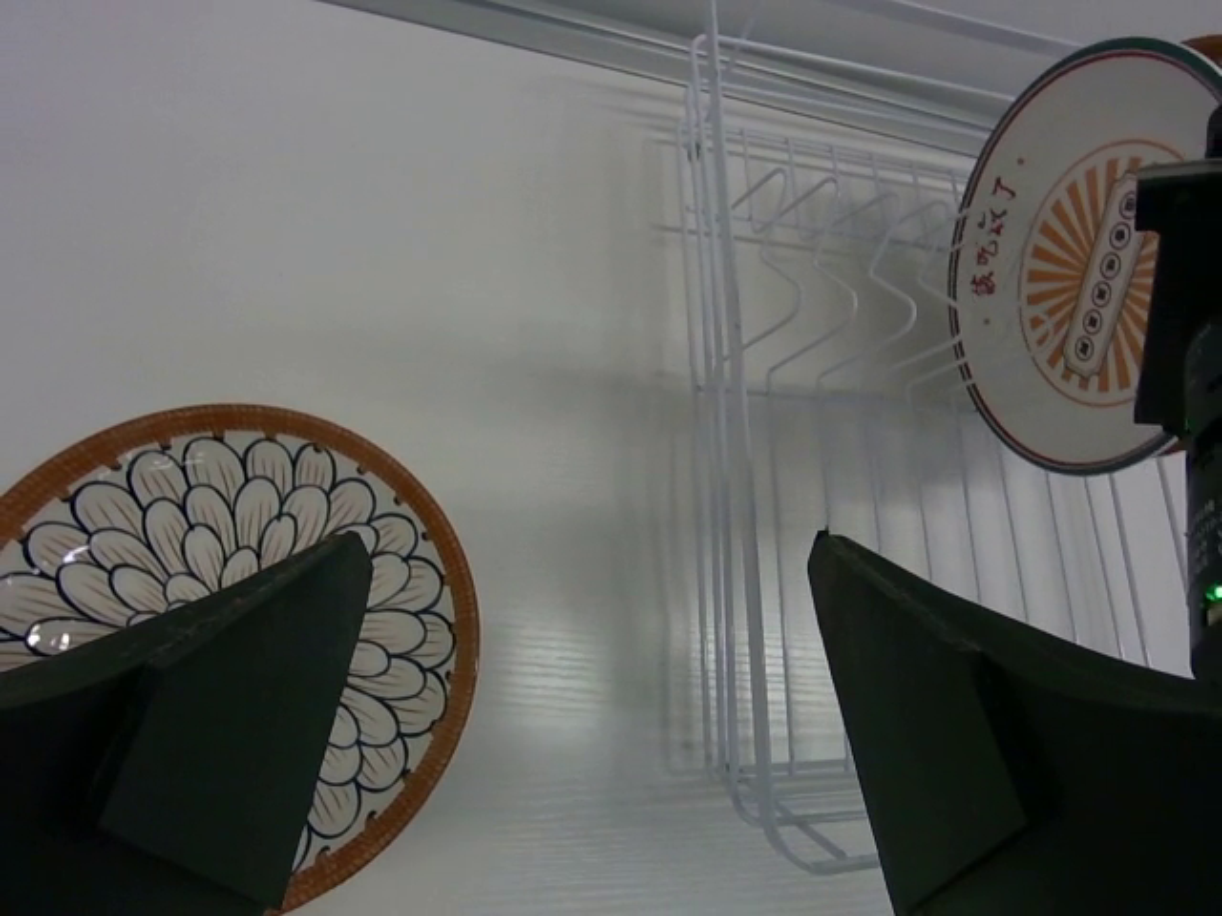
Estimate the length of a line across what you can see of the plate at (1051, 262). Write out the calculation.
Actual span: about 20.4 cm
Edge pixels: (1041, 467), (1107, 42)
Span in pixels = sqrt((1107 - 1041)^2 + (467 - 42)^2) = 430 px
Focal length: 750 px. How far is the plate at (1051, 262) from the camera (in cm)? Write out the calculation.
Depth = focal length * actual span / span in pixels = 750 * 20.4 / 430 = 35.6 cm
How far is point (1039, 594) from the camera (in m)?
0.444
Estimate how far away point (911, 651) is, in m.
0.099
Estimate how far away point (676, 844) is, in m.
0.351
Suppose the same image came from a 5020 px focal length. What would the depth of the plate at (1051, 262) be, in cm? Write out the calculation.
Depth = focal length * actual span / span in pixels = 5020 * 20.4 / 430 = 238.2 cm
